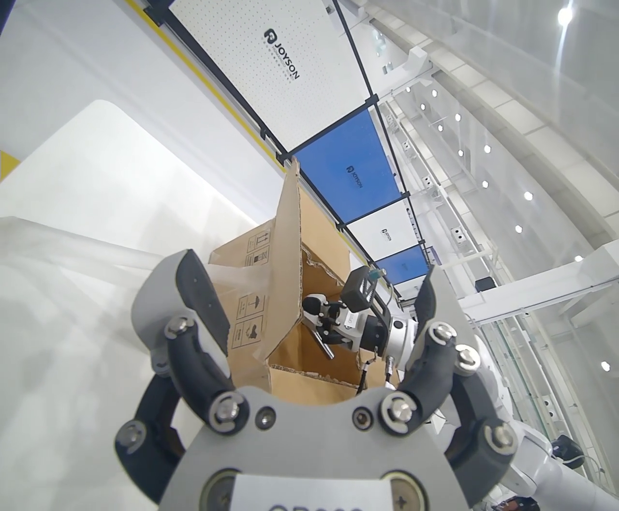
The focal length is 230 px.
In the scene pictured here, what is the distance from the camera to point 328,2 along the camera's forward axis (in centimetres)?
153.5

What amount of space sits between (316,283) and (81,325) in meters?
0.421

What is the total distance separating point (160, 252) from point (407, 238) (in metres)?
4.083

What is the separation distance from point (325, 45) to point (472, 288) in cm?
772.0

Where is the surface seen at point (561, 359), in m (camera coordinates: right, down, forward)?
(7.318, 3.095, 6.236)

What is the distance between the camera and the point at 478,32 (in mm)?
6599

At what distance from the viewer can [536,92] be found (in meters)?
6.026

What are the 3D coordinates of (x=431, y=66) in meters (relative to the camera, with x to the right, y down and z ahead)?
(4.686, -7.700, 8.890)

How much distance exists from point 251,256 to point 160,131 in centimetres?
129.8

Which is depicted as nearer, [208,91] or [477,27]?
[208,91]

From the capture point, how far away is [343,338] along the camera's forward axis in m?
0.367

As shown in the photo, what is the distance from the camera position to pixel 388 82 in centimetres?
851.4

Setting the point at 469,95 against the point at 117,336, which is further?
the point at 469,95

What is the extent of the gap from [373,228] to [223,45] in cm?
284.7

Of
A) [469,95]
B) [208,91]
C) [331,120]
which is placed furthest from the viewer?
[469,95]

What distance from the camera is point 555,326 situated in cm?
651.7

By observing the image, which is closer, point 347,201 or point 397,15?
point 347,201

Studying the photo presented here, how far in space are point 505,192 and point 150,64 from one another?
972.8 cm

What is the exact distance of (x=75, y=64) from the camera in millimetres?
875

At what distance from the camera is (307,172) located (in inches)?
106.88

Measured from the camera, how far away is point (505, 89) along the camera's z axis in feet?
23.067

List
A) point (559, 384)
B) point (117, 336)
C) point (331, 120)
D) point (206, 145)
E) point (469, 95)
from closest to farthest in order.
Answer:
point (117, 336), point (206, 145), point (331, 120), point (559, 384), point (469, 95)

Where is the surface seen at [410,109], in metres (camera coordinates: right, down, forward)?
(3.990, -6.199, 9.526)
